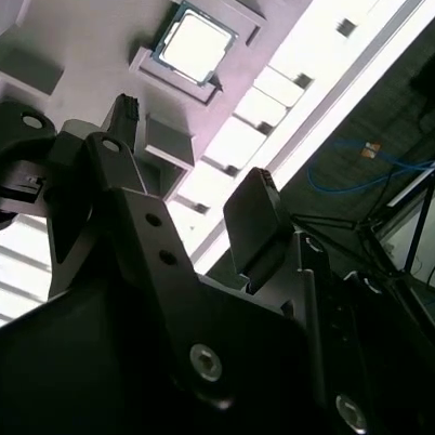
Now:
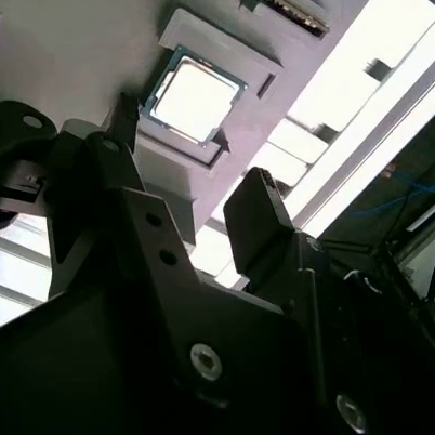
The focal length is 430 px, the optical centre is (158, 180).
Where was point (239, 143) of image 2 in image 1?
[230, 86]
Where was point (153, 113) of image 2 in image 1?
[161, 56]
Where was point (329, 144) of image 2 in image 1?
[305, 90]
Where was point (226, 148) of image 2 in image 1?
[220, 89]
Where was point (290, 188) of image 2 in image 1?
[272, 128]
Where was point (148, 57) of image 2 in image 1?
[158, 10]
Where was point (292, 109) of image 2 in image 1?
[274, 58]
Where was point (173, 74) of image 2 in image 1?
[178, 24]
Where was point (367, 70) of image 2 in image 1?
[337, 29]
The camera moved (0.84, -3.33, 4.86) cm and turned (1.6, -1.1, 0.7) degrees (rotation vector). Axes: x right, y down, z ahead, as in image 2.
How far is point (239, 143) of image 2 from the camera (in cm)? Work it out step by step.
Same point in image 1: (230, 86)
Lens distortion: small
With the camera's turn undone = (230, 86) rotated by (-1.6, 1.1, -0.7) degrees = (237, 97)
Parallax in y = 97 - 143 = -46 px
Pixels from centre = 97 - 180 = -83 px
Depth = (focal length * move down - pixels from centre * move ahead) / parallax = (430 * (-3.33) - (-83) * 4.86) / (-46) = (-1431.9 - (-403.38)) / (-46) = -1028.52 / (-46) = 22.4 cm
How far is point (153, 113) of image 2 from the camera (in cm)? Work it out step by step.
Same point in image 1: (161, 56)
Lens distortion: small
With the camera's turn undone = (161, 56) rotated by (-1.6, 1.1, -0.7) degrees = (168, 69)
Parallax in y = 69 - 113 = -44 px
Pixels from centre = 69 - 180 = -111 px
Depth = (focal length * move down - pixels from centre * move ahead) / parallax = (430 * (-3.33) - (-111) * 4.86) / (-44) = (-1431.9 - (-539.46)) / (-44) = -892.44 / (-44) = 20.3 cm
